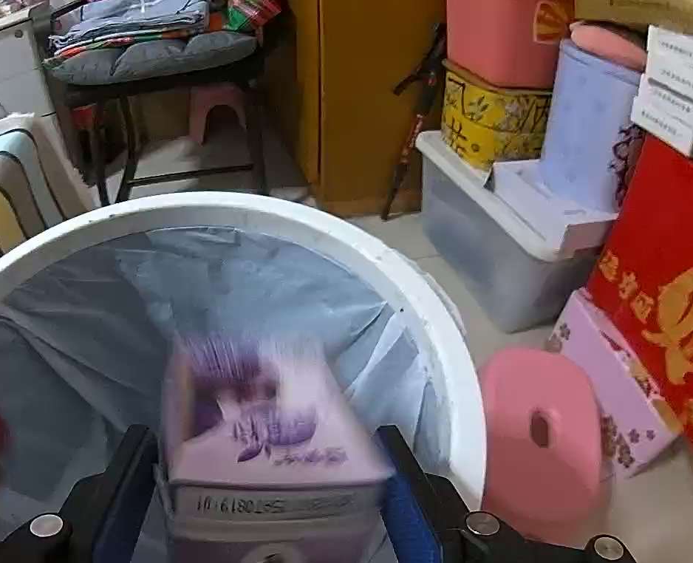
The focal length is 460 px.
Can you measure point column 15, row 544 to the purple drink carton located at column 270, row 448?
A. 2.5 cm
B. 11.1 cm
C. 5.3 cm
C
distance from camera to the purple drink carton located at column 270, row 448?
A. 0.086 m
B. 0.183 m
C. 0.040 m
A
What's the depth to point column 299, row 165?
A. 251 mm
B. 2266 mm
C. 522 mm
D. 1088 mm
D
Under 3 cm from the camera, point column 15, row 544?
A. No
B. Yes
A
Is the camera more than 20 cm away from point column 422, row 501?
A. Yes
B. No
B
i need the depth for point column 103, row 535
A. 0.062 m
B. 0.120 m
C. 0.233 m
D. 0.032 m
A
